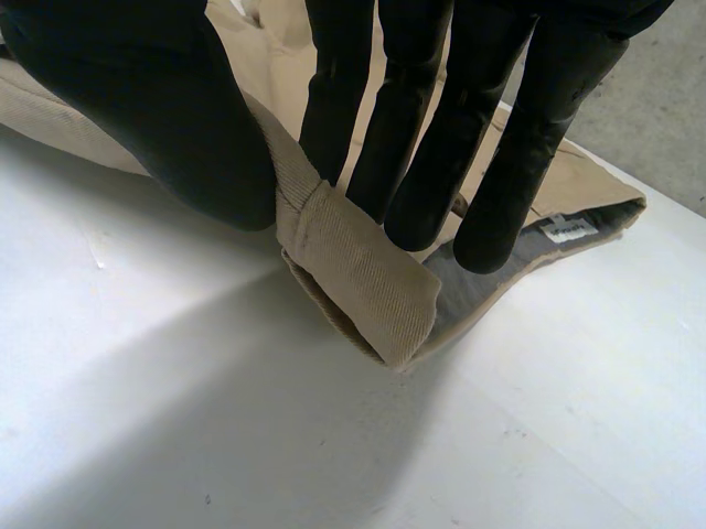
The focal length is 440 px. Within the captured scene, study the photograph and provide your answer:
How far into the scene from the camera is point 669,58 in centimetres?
51.8

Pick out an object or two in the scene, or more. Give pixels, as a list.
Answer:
- small sewn label (568, 228)

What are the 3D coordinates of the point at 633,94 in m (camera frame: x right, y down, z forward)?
(0.363, -0.213, 0.548)

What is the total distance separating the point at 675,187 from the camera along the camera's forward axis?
21.98 inches

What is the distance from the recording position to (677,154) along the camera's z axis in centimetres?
54.5

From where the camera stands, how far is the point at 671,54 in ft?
1.691

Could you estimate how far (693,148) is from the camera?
0.534m

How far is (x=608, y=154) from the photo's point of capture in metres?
0.587

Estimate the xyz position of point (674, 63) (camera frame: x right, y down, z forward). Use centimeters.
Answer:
(39.0, -23.7, 51.6)

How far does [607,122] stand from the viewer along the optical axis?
57.5 cm

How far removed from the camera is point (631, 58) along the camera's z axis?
1.764ft
